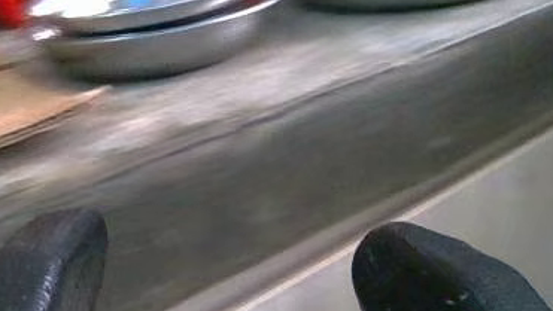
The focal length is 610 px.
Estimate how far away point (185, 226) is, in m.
0.257
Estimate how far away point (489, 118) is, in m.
0.350
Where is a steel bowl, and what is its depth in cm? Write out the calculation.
Pixel: (179, 48)
Edge pixels: (57, 62), (265, 14)
Apparent size = sqrt((265 - 57)**2 + (62 - 14)**2) = 213 px
Actual size ~ 11.7 cm
Depth = focal length * actual size / apparent size = 610 * 11.7 / 213 = 33.5 cm
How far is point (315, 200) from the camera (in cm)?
29.4
